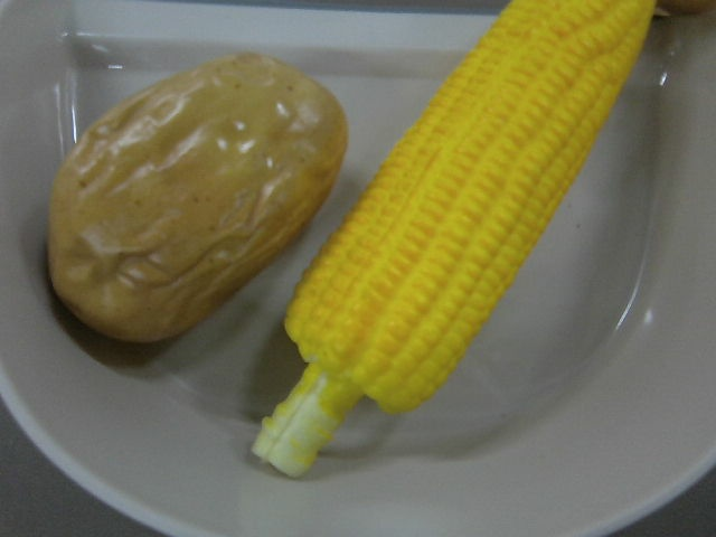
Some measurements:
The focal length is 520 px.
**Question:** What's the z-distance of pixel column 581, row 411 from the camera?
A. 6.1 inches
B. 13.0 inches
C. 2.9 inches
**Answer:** A

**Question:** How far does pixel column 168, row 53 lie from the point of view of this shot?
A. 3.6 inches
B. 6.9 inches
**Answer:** B

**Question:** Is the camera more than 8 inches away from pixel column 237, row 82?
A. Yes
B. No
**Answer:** B

